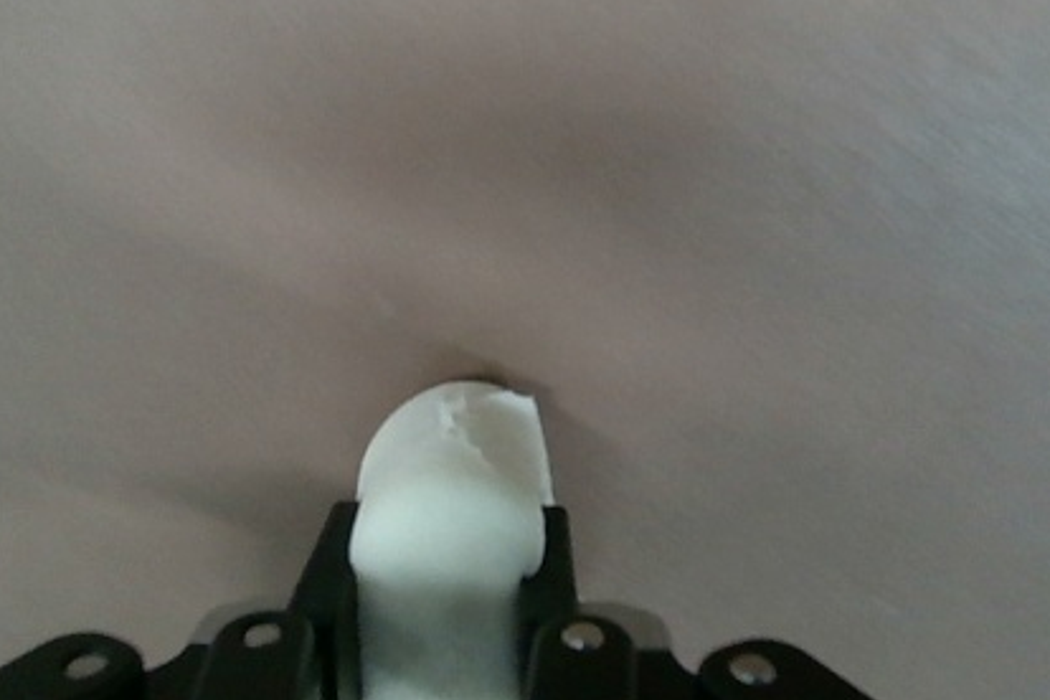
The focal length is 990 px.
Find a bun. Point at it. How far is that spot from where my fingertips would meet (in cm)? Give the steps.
Where the fingertips would meet: at (445, 600), depth: about 16.4 cm
Bun: at (447, 505), depth: about 13.2 cm
Ahead = object depth - fingertip depth = 13.2 - 16.4 = -3.2 cm
Right of the fingertips: about 0.2 cm
Down from the fingertips: about -2.5 cm
Straight-line distance = sqrt(ahead^2 + right^2 + down^2) = sqrt((-3.2)^2 + 0.2^2 + (-2.5)^2) = 4.1 cm
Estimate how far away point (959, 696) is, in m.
0.176
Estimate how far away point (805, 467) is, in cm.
16.3
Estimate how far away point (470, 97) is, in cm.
14.4
